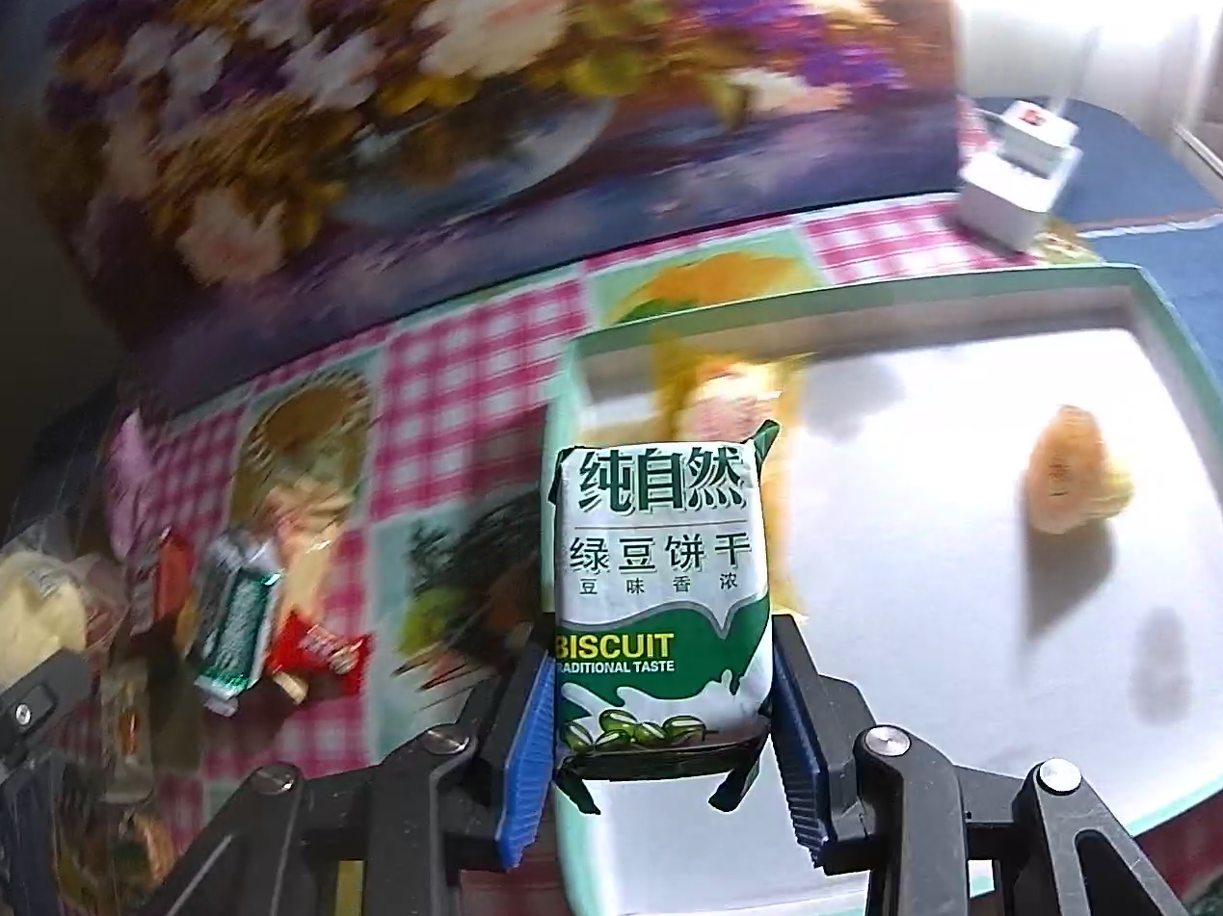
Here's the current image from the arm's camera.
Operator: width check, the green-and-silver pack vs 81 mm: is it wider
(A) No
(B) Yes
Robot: A
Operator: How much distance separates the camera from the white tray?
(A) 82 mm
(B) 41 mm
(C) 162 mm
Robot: C
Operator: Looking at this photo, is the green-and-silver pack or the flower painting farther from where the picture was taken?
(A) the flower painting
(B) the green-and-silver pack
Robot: A
